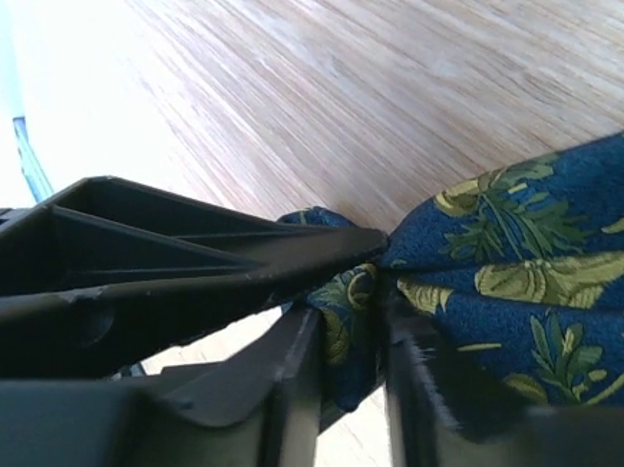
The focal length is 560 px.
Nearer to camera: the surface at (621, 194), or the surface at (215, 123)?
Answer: surface at (621, 194)
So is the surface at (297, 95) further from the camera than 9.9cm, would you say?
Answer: yep
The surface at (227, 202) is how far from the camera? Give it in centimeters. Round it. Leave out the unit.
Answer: 24
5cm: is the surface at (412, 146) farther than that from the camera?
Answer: yep
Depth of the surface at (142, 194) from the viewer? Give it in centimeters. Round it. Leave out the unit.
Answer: 15
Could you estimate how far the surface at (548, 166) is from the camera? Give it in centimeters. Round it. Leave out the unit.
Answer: 10
